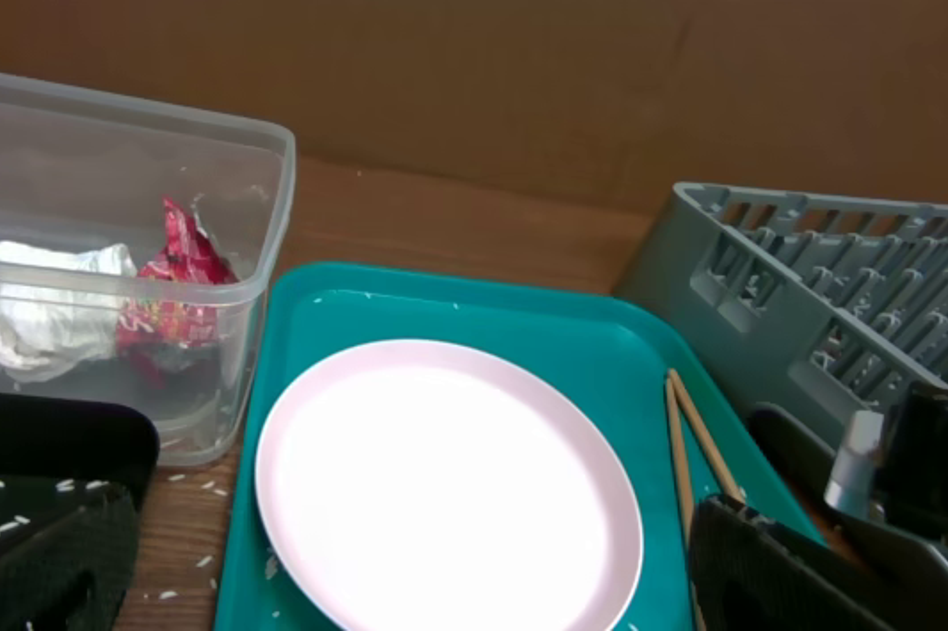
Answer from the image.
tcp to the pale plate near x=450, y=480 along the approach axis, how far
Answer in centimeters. 15.5
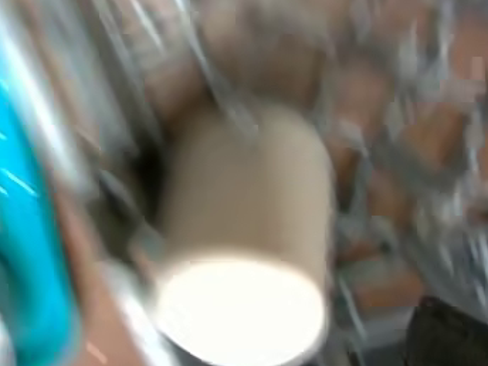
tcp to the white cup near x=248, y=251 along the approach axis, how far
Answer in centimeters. 4.4
